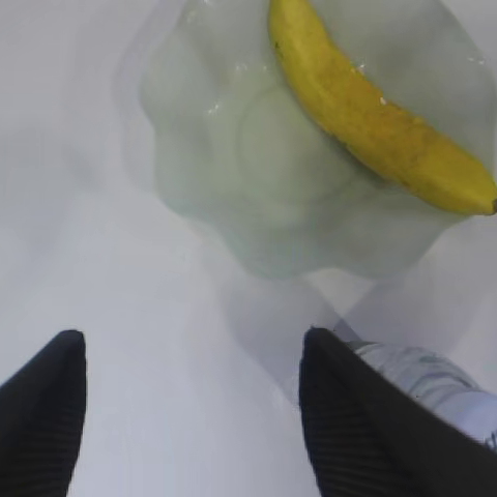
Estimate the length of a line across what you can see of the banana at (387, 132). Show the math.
Real size ≈ 17.0 cm
Endpoints: (269, 22), (474, 214)
Size in pixels = √((474 − 269)² + (214 − 22)²) = 281 px
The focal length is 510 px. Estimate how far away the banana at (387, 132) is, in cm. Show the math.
Distance = focal length × real size ÷ size in pixels = 510 × 17.0 ÷ 281 = 30.9 cm
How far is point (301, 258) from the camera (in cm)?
35.1
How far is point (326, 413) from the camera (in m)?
0.10
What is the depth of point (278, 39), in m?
0.33
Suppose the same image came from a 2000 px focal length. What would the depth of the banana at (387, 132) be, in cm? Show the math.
Distance = focal length × real size ÷ size in pixels = 2000 × 17.0 ÷ 281 = 121.0 cm
